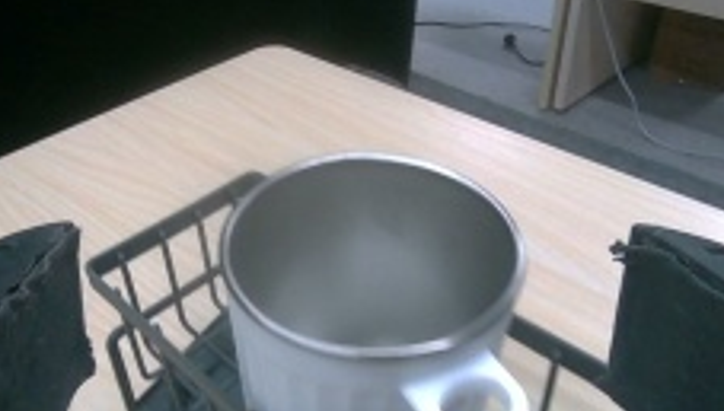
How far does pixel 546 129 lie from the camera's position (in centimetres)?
179.3

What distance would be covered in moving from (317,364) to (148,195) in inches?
13.25

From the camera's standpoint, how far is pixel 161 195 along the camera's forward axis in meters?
0.48

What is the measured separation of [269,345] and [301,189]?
0.07 meters

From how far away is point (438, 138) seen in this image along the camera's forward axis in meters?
0.54

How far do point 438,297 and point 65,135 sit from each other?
1.347 feet

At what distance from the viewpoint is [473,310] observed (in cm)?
23.6

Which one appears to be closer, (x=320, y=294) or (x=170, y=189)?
(x=320, y=294)

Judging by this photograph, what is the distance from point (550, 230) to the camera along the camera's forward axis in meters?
0.45

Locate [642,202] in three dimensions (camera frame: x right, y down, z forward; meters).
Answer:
(0.179, -0.002, 0.471)

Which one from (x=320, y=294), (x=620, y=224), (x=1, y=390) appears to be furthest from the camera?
(x=620, y=224)

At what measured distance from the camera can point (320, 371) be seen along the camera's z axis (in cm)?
17.6

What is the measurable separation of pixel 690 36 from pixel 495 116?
1.775 feet

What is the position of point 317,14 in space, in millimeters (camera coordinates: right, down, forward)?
(-83, -344, 1249)

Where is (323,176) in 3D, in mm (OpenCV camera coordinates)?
(-13, -10, 234)

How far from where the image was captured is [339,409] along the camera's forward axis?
0.606 ft

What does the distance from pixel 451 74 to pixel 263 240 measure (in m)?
1.87

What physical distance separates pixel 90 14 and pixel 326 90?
0.43 m

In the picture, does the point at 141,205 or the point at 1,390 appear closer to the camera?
the point at 1,390

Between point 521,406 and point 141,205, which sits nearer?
point 521,406

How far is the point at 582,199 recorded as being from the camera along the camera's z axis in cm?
47.3

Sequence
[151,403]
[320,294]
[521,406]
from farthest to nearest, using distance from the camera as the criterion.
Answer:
1. [151,403]
2. [320,294]
3. [521,406]

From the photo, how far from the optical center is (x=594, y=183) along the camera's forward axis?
488 millimetres
